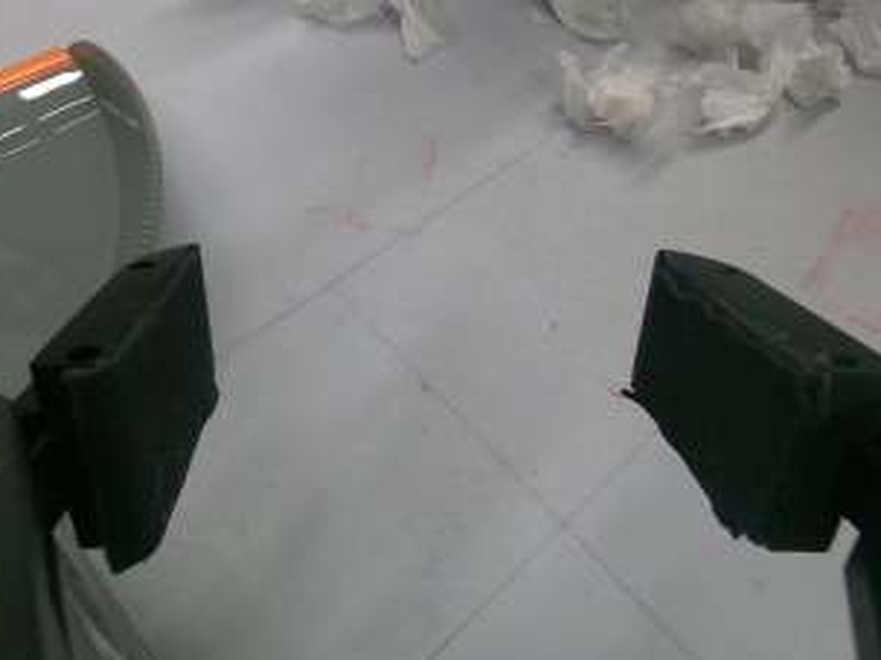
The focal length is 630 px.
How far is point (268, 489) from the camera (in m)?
0.158
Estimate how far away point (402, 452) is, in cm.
16.5
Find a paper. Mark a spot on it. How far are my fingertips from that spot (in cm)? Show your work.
Where the fingertips would meet: pixel (414, 321), depth ≈ 10.8 cm
Paper: pixel (612, 94), depth ≈ 23.1 cm
Forward = object depth - fingertip depth = 23.1 - 10.8 = 12.3 cm
Right of the fingertips ≈ 7.8 cm
Down from the fingertips ≈ -8.9 cm
Total distance = √(forward² + right² + down²) = √(12.3² + 7.8² + (-8.9)²) = 17.1 cm
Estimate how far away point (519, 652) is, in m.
0.143
